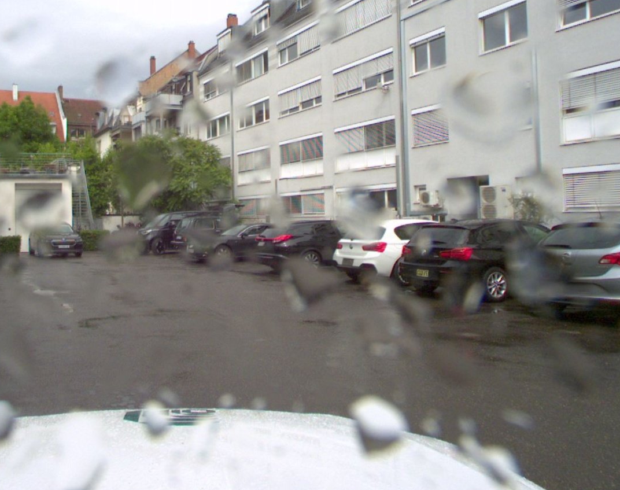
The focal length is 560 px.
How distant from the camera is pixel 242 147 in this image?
38.1 meters

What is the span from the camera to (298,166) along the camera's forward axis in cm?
3322

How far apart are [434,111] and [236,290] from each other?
16239 millimetres

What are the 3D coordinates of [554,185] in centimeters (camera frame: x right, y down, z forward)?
(765, -205, 2139)

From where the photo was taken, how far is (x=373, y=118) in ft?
91.7

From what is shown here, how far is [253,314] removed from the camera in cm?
930

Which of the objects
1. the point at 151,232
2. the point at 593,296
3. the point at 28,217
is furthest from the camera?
the point at 28,217

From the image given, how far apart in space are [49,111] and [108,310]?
68936mm

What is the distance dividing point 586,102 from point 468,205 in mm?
6154

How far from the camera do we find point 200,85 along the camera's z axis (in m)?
43.1

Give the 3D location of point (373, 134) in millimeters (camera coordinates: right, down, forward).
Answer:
(2680, -5281, 28310)

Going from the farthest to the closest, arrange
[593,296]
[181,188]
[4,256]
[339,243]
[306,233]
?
[181,188] → [4,256] → [306,233] → [339,243] → [593,296]

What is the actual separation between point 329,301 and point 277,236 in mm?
5219

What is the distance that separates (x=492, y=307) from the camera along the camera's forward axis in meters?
10.7

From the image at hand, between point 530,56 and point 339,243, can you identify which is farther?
point 530,56

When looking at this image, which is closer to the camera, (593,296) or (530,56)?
(593,296)

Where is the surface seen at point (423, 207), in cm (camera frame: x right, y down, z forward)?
(436, -164, 2590)

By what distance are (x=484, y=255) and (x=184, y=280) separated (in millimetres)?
6653

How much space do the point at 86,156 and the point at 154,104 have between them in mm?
9296

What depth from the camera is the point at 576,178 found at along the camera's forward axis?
20.9 metres

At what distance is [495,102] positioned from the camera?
23.0 m

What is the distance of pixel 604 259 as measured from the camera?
871cm

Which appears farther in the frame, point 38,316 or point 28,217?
point 28,217
